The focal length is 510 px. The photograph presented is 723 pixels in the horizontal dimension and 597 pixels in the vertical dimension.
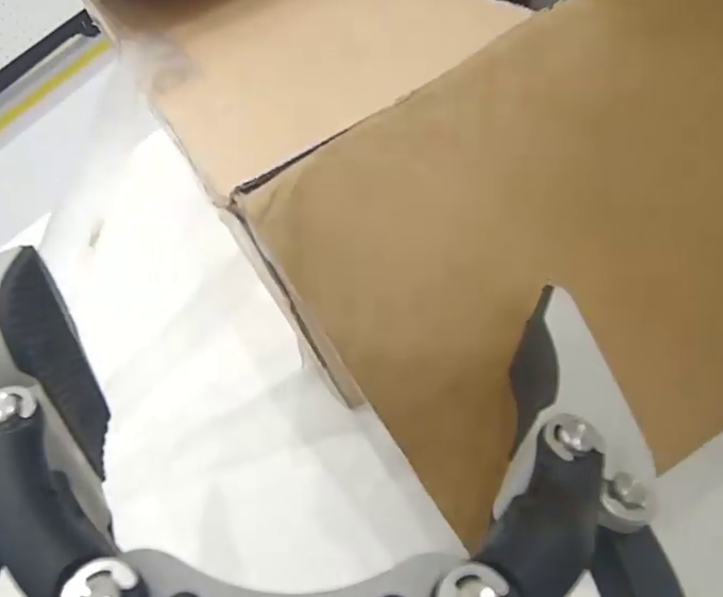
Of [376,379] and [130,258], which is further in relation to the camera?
[130,258]

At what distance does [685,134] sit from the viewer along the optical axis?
5.76 inches

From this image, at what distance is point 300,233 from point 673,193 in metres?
0.101

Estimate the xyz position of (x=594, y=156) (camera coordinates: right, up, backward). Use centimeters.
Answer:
(6.2, 3.8, -14.2)

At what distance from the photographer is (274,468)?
0.859 feet

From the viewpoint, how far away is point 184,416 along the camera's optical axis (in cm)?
28.5

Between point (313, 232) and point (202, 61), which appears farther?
point (202, 61)

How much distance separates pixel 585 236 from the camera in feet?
0.468

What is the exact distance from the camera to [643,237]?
14.4 cm

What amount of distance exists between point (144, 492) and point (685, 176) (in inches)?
10.81

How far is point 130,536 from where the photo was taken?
10.02 inches

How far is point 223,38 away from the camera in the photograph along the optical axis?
0.192 metres

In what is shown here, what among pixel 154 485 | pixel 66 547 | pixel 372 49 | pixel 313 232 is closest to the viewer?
pixel 66 547

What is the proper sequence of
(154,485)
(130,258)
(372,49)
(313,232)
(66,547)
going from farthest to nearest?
(130,258) > (154,485) > (372,49) > (313,232) > (66,547)

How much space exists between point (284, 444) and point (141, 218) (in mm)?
223

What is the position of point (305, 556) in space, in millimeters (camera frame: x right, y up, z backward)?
(-26, -119, -238)

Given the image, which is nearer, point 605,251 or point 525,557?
point 525,557

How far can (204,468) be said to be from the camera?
268 millimetres

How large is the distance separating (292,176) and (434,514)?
0.176 m

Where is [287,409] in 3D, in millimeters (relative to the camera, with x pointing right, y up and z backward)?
(-40, -60, -277)

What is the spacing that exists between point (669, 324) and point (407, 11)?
0.430ft

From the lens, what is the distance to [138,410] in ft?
0.961

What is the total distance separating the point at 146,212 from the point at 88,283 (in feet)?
0.238
